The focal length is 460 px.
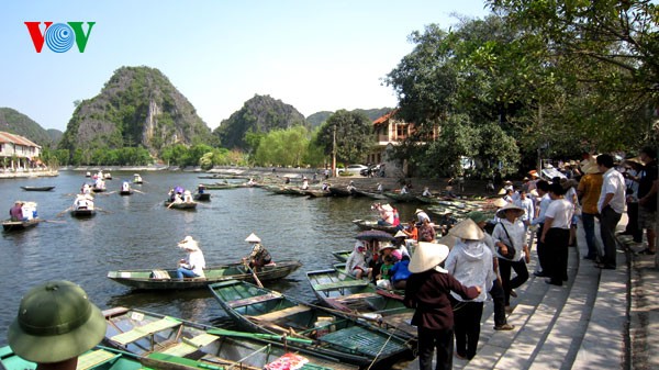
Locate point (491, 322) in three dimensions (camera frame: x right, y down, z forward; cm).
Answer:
(245, 208, 695)

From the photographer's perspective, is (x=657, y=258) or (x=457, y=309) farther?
(x=657, y=258)

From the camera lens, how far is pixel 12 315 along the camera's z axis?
11.6 m

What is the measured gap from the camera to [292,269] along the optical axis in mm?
13508

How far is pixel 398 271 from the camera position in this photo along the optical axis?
7426 millimetres

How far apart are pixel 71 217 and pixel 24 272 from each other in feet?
44.3

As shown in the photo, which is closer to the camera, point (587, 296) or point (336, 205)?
point (587, 296)

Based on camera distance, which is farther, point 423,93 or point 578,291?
point 423,93

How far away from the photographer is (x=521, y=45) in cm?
828

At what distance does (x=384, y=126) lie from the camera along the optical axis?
5797 cm

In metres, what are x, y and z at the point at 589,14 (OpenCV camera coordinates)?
(3.98, -2.61, 7.02)

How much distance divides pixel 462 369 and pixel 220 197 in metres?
40.6

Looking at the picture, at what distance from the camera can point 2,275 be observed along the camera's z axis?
1549cm

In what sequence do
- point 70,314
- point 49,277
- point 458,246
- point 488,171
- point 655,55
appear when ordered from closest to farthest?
1. point 70,314
2. point 458,246
3. point 655,55
4. point 49,277
5. point 488,171

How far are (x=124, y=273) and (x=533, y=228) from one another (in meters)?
12.9

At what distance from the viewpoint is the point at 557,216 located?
7293mm

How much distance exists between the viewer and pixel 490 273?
18.4ft

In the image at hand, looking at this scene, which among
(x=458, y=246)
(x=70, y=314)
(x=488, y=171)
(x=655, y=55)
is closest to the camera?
(x=70, y=314)

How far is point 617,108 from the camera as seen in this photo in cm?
873

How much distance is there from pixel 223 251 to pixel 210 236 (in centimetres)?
386

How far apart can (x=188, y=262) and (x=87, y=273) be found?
17.5 ft

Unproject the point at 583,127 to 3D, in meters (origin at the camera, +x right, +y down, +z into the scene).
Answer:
(4.60, -1.03, 8.30)

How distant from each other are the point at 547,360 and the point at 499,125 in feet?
95.0
